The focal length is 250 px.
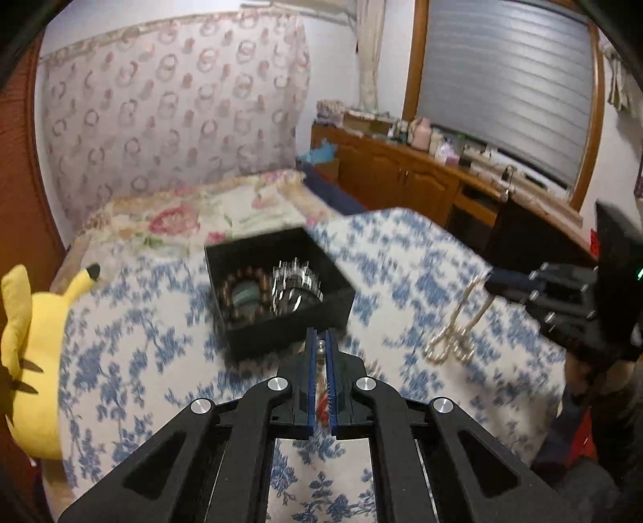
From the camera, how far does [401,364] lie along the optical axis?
0.239 m

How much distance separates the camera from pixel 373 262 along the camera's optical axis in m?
0.366

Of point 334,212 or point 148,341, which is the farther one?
point 334,212

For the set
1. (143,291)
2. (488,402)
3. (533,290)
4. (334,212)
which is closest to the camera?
(533,290)

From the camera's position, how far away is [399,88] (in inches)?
62.20

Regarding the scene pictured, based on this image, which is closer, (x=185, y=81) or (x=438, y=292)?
(x=438, y=292)

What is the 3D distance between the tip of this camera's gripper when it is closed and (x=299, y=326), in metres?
0.102

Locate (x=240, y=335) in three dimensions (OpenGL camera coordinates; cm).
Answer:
(-6.8, -5.2, -19.8)

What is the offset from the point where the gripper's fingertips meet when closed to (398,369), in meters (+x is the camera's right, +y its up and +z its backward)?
(0.080, -0.064, -0.103)

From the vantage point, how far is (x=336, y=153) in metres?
1.915

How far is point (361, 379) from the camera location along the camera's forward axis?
80 mm

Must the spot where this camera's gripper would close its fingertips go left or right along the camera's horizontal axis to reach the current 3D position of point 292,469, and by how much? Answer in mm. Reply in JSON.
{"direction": "left", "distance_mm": 23}

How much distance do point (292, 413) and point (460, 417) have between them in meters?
0.053

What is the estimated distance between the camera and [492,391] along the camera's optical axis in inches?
8.22

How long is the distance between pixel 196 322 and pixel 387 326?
22.0 centimetres

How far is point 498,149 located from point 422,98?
758mm

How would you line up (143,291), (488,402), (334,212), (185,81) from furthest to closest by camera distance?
(185,81)
(334,212)
(143,291)
(488,402)

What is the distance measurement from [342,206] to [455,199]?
2.213ft

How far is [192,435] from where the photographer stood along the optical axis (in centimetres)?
5.1

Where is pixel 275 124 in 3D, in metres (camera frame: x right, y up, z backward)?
(-0.397, 1.303, -1.859)

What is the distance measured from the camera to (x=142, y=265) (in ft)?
1.982

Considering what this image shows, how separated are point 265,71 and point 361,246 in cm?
202.5

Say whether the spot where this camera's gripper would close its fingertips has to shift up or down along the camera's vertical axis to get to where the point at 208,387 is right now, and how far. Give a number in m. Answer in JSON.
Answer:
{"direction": "down", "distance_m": 0.072}

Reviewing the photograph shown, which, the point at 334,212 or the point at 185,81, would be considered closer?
the point at 334,212

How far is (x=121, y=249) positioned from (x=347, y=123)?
1.796m

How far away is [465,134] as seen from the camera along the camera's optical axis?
4.519 feet

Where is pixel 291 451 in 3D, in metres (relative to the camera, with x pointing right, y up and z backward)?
(-0.024, -0.146, -0.165)
